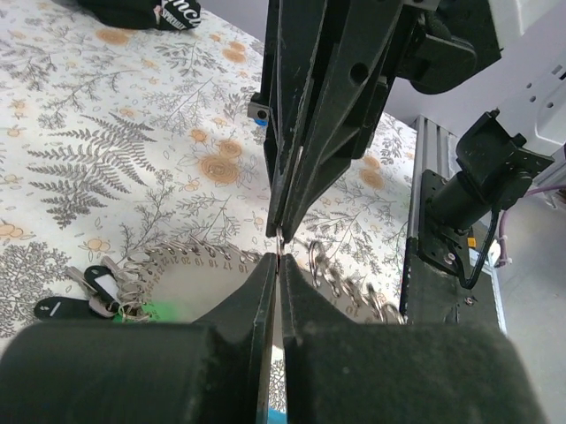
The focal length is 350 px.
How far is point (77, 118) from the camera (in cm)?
34.3
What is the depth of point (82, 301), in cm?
23.5
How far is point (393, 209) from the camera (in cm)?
45.4
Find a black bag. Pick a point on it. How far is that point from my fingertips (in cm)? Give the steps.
Where the fingertips would meet: pixel (276, 259), depth ≈ 14.9 cm
Black bag: pixel (168, 15), depth ≈ 50.7 cm
Forward = object depth - fingertip depth = 50.7 - 14.9 = 35.8 cm
Right of the fingertips ≈ -17.0 cm
Down from the fingertips ≈ -31.8 cm
Straight-line distance = sqrt(forward^2 + right^2 + down^2) = sqrt(35.8^2 + (-17.0)^2 + (-31.8)^2) = 50.8 cm
